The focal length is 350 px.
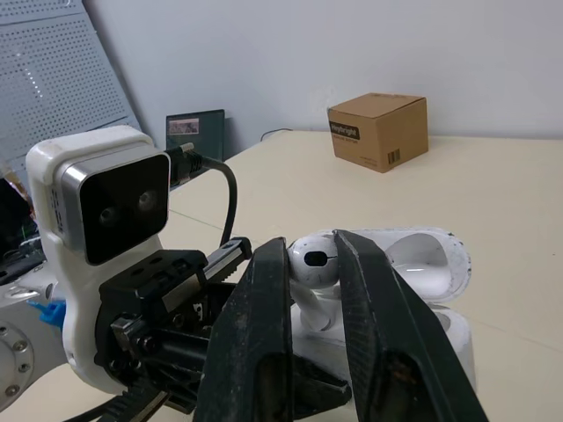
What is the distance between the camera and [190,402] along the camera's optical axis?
0.399 ft

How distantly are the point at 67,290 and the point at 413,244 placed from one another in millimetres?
126

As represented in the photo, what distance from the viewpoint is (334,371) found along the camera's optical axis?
9.6 cm

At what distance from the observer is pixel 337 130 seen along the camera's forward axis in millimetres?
636

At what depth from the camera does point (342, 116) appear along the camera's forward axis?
0.60 metres

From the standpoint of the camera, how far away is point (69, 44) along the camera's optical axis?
1120 mm

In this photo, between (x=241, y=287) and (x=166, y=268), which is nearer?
(x=241, y=287)

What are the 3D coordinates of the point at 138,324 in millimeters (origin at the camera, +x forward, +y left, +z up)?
(124, 53, -41)

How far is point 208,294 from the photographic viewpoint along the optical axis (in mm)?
153

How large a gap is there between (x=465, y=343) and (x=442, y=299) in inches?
0.46

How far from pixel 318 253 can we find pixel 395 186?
0.45 m

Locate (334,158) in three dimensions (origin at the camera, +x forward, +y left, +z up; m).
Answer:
(0.653, -0.097, 0.103)

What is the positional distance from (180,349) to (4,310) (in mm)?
100

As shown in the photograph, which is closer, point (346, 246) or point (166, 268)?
point (346, 246)

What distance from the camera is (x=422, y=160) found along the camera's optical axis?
1.858 ft

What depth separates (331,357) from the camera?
101 mm

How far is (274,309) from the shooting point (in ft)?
0.21

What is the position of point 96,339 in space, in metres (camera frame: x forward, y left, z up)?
(0.138, 0.076, -0.051)

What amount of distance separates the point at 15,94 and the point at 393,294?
1.36 metres

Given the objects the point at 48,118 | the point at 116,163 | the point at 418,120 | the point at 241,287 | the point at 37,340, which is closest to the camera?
the point at 241,287

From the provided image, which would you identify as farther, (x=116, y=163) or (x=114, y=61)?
(x=114, y=61)

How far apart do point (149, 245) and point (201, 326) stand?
0.04m

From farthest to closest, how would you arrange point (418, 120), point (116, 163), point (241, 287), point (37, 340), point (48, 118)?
point (48, 118)
point (418, 120)
point (37, 340)
point (116, 163)
point (241, 287)
